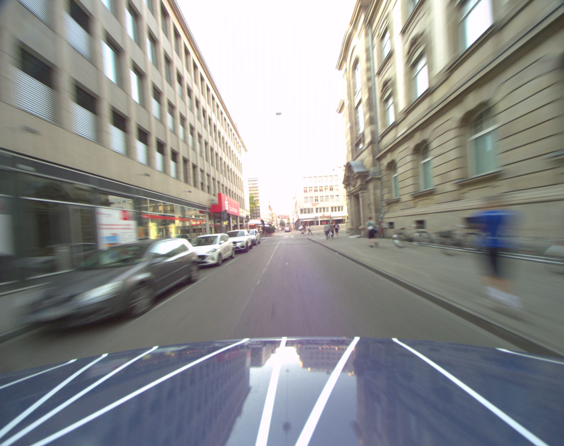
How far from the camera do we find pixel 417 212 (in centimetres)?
1216

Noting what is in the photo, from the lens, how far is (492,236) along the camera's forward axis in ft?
10.2

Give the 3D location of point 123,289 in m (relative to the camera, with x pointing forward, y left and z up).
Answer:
(3.93, 2.90, -1.22)

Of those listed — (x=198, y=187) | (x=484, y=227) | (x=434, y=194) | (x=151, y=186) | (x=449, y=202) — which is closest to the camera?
(x=484, y=227)

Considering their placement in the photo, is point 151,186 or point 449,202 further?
point 151,186

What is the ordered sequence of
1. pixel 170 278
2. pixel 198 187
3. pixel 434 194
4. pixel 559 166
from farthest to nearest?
pixel 198 187, pixel 434 194, pixel 559 166, pixel 170 278

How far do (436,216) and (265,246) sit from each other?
12.8 meters

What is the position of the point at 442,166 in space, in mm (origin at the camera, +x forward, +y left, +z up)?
(10269, -7677, 2669)

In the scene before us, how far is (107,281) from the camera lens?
4.04 metres

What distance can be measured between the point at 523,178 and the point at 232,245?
12183 mm

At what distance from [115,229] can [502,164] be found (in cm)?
1557

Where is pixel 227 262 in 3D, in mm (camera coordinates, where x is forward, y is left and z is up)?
(11365, 2878, -2123)

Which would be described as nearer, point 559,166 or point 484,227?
point 484,227

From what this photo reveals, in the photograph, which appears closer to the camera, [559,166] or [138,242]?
[559,166]

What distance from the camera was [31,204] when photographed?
6.69 meters

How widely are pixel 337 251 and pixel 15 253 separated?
12.6 metres

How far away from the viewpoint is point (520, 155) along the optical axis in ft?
22.4

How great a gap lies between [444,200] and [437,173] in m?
1.36

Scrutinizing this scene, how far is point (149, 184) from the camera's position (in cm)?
1246

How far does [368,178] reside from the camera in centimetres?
1733

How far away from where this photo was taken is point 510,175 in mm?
7116

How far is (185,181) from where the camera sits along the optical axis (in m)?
18.1

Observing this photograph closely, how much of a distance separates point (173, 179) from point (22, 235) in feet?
31.7
